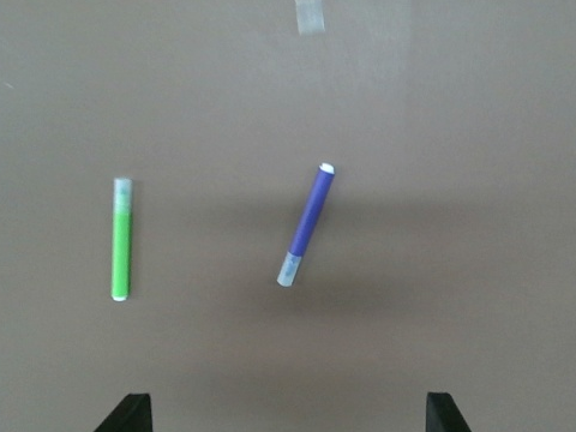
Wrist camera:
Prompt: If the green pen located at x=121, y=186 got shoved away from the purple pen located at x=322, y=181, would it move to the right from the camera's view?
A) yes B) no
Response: B)

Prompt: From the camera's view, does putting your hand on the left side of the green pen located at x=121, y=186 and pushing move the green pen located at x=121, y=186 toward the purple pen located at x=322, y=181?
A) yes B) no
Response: A)

